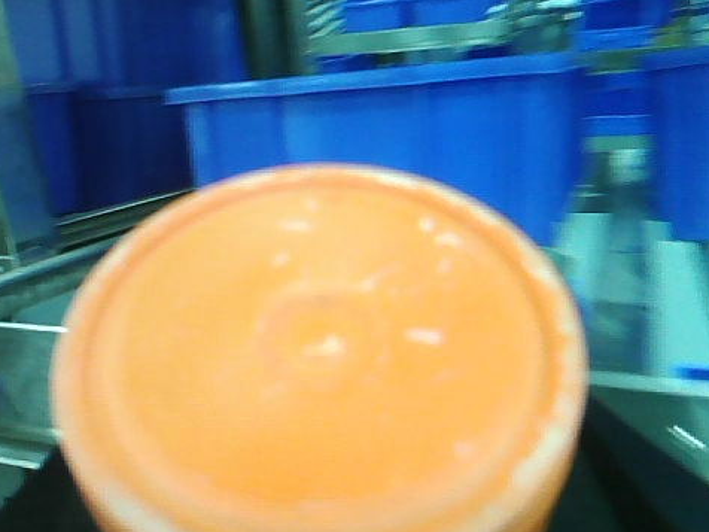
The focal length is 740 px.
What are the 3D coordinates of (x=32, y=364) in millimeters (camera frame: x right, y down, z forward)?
(-200, 61, 457)

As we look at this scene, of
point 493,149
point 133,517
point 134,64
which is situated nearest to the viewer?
point 133,517

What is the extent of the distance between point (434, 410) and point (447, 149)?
1.739 ft

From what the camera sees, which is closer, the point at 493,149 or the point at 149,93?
the point at 493,149

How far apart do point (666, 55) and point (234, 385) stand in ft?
2.12

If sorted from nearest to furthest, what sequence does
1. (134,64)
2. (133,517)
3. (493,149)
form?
(133,517) → (493,149) → (134,64)

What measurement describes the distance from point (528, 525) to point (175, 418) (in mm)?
37

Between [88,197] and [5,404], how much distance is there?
2.135 feet

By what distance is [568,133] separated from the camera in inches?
22.99

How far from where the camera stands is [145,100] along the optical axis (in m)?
1.03

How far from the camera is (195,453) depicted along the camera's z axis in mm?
74

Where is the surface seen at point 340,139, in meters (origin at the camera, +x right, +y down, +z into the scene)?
(-0.012, -0.108, 0.625)

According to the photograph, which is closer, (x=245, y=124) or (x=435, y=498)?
(x=435, y=498)

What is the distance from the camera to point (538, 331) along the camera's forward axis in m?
0.09

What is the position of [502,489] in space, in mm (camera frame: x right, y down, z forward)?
(14, 21, 73)

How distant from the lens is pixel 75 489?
0.09 meters

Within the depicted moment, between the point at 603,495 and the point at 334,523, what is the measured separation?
1.60 inches

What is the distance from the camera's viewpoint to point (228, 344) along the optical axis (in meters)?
0.08

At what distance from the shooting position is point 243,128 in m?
0.66

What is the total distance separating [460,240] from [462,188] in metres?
0.52

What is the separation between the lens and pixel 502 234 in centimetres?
9.3

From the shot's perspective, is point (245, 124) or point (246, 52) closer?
point (245, 124)

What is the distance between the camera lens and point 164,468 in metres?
0.07
